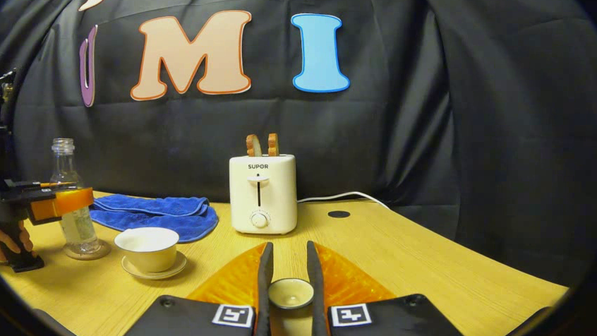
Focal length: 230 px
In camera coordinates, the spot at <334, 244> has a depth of 0.394 m.
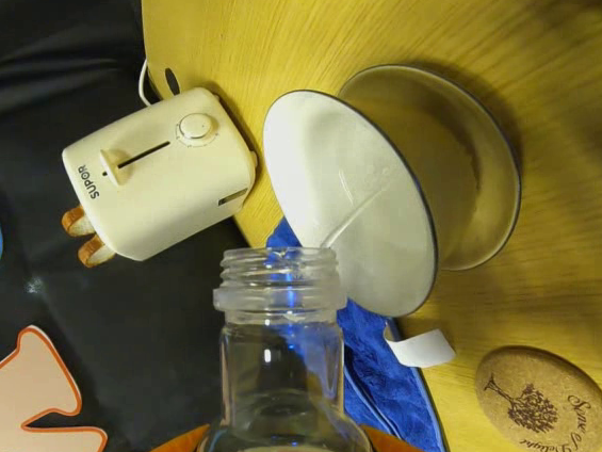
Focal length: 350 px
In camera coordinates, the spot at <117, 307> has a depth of 0.410 m.
